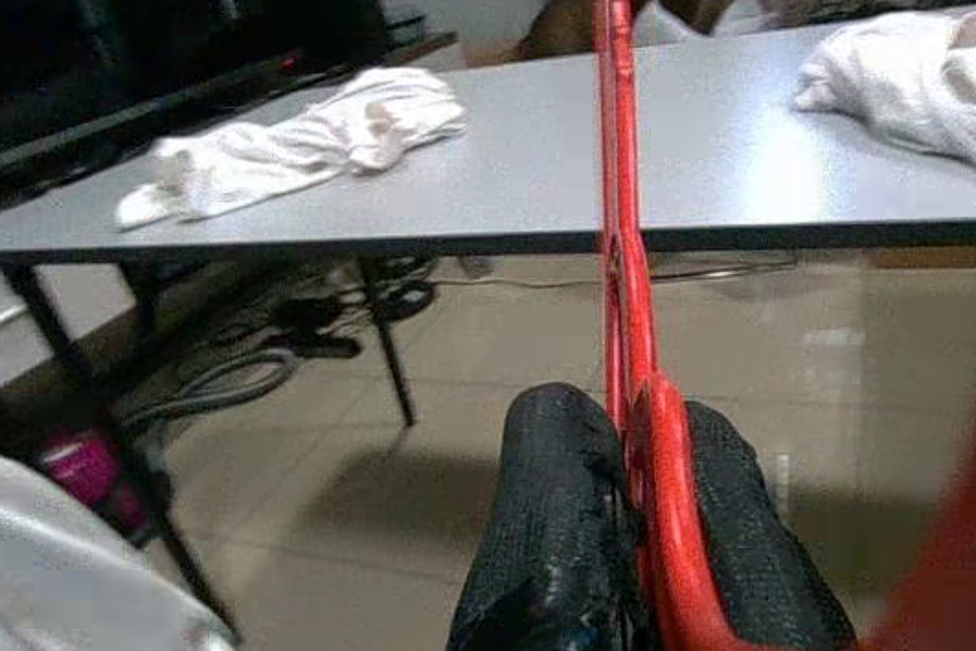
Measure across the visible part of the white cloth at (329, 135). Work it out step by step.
Actual span ≈ 34.8 cm
Edges: (118, 206), (452, 94)
Apparent span = √((452 - 118)² + (206 - 94)²) = 352 px
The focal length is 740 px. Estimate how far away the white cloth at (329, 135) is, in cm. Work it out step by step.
Distance = focal length × actual span / apparent span = 740 × 34.8 / 352 = 73.2 cm
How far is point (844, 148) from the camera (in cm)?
53.3
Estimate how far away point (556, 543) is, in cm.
6.3
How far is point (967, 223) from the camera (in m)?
0.403
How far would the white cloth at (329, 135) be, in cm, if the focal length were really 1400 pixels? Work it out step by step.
Distance = focal length × actual span / apparent span = 1400 × 34.8 / 352 = 138.4 cm
